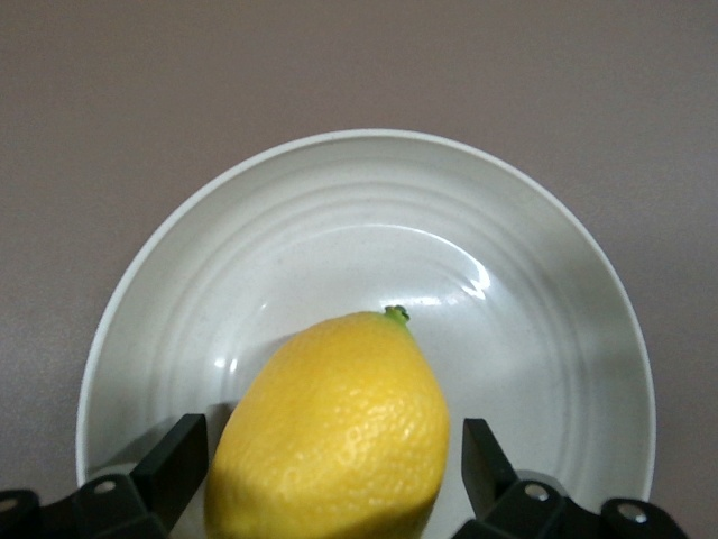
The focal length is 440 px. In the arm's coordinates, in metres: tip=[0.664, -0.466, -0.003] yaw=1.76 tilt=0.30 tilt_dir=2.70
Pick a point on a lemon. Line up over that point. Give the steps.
Lemon: pixel (337, 432)
Where the gripper would land: (335, 438)
Offset right in the picture ~ -0.007 m
Offset up in the picture ~ 0.015 m
Picture right, in the arm's axes = (cos(yaw), sin(yaw)) = (cos(1.76), sin(1.76)) = (-0.188, 0.982)
Picture up, in the arm's axes = (-sin(yaw), cos(yaw)) = (-0.982, -0.188)
Move = offset right * picture right + offset up * picture up = -0.007 * (-0.188, 0.982) + 0.015 * (-0.982, -0.188) = (-0.013, -0.010) m
Target = tip + move = (0.664, -0.466) + (-0.013, -0.010) = (0.651, -0.476) m
Length of the move = sqrt((-0.013)**2 + (-0.010)**2) = 0.016 m
Lined up before the move (within 0.02 m)? 0.016 < 0.02, so yes
